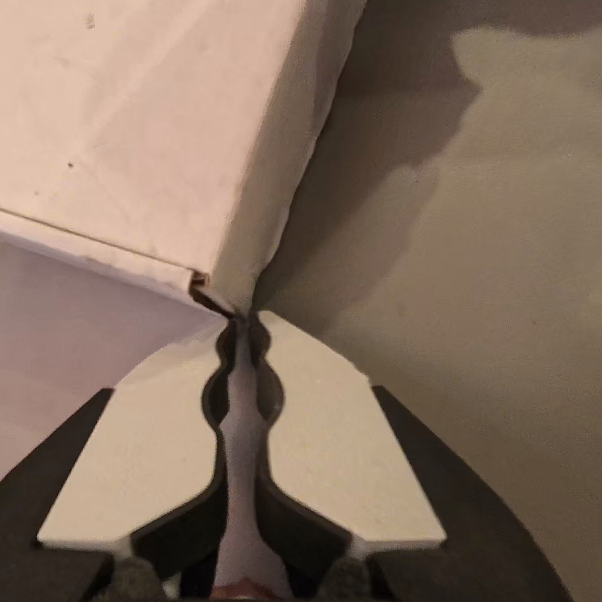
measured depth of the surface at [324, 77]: 14 cm
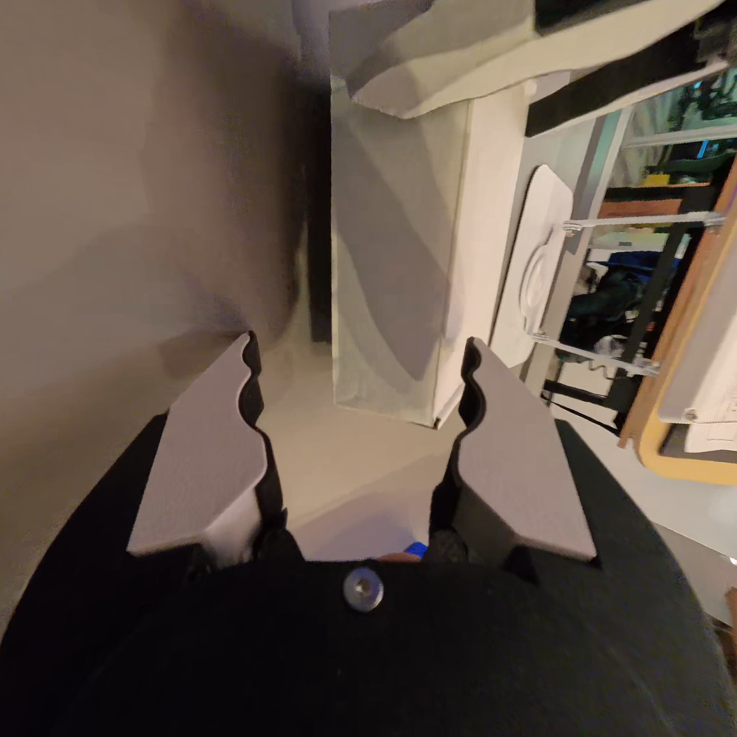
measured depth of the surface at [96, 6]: 9 cm
